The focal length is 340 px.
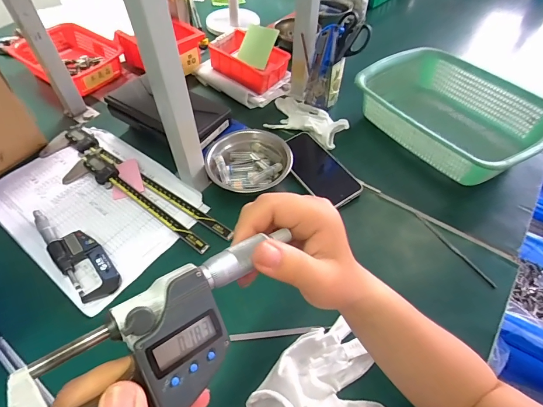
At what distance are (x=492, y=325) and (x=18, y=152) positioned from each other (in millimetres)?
741

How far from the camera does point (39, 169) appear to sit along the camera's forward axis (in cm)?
56.1

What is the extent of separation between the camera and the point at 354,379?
36.4 cm

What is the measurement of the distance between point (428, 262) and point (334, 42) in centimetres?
37.2

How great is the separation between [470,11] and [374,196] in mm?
976

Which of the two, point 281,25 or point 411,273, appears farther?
point 281,25

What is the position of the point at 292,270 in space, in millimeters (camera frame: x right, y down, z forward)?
(12, 37, 190)

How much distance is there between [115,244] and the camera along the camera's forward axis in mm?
476

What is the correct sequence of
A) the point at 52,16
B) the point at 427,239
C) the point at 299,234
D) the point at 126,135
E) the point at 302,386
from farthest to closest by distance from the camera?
the point at 52,16 → the point at 126,135 → the point at 427,239 → the point at 302,386 → the point at 299,234

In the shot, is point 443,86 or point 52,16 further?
point 52,16

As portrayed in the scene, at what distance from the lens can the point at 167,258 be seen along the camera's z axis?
0.472 m

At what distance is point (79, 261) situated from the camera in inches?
17.85

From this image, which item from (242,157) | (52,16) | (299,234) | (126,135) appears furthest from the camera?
(52,16)

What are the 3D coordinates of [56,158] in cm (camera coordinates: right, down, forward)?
(-36.6, -7.7, 57.6)

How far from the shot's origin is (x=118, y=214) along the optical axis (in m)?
0.505

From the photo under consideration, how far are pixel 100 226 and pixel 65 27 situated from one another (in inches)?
20.18

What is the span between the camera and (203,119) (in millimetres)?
542

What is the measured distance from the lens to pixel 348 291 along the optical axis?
8.97 inches

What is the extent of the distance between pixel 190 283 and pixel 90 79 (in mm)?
653

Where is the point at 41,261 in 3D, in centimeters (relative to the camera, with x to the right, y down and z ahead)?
(-31.0, 7.8, 45.5)

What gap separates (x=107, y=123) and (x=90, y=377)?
1.867ft

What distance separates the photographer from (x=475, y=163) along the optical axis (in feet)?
1.477
